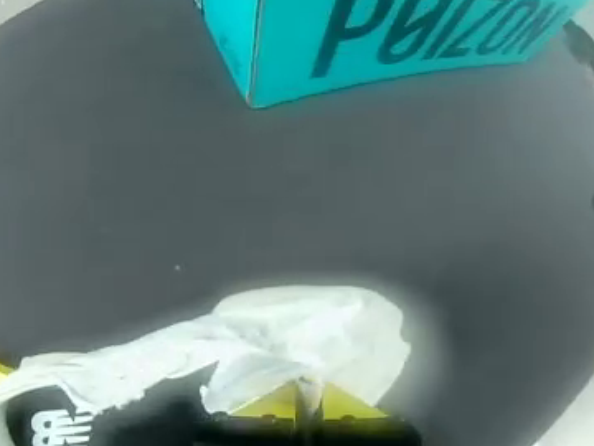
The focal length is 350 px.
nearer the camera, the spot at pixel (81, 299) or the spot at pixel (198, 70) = The spot at pixel (81, 299)
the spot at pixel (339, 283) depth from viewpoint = 25 centimeters
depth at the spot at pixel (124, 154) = 25 centimeters
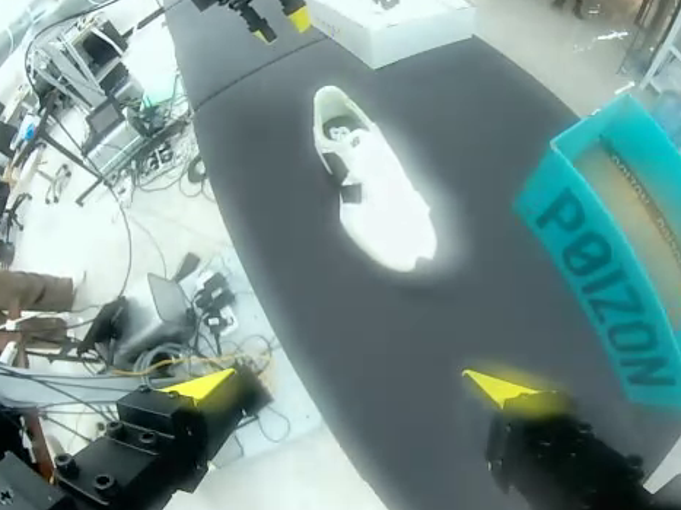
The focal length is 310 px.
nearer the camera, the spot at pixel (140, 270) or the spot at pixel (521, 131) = The spot at pixel (521, 131)
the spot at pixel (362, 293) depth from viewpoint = 42 centimeters
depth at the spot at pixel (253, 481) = 100 centimeters
